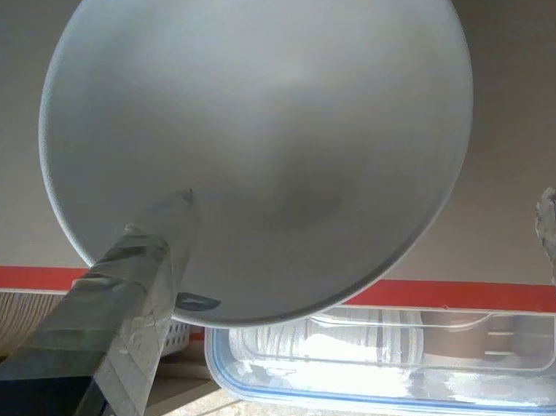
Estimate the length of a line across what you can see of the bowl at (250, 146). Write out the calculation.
True size ≈ 11.7 cm
Edge pixels: (39, 146), (466, 146)
Size in the image = 466 − 39 = 427 px
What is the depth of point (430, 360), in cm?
35.6
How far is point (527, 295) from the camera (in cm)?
16.2
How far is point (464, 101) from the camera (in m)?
0.123
